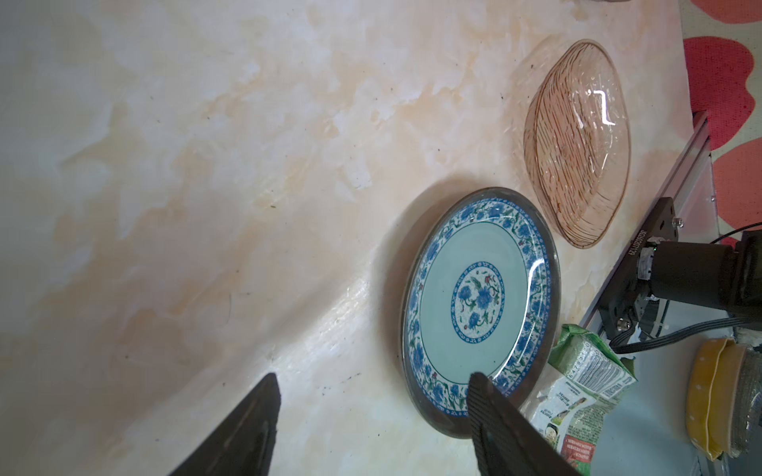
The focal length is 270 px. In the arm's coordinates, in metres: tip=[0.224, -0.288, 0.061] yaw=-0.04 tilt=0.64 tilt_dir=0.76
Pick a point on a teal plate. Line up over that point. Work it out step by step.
Teal plate: pixel (475, 296)
Going straight down, the gripper lands at: (327, 334)
Error right in the picture ≈ 0.107 m
Error up in the picture ≈ 0.007 m
Picture right, in the arm's axes = (cos(yaw), sin(yaw)) = (cos(-0.04), sin(-0.04)) = (0.999, -0.040)
Picture up, in the arm's axes = (-sin(yaw), cos(yaw)) = (0.040, 0.999)
Move = error right × picture right + error up × picture up = 0.107 × (0.999, -0.040) + 0.007 × (0.040, 0.999) = (0.107, 0.003) m
New position = tip + move = (0.224, -0.288) + (0.107, 0.003) = (0.331, -0.285) m
Length of the move = √(0.107² + 0.003²) = 0.107 m
Lined up already (within 0.02 m)? 0.107 ≥ 0.02, so no
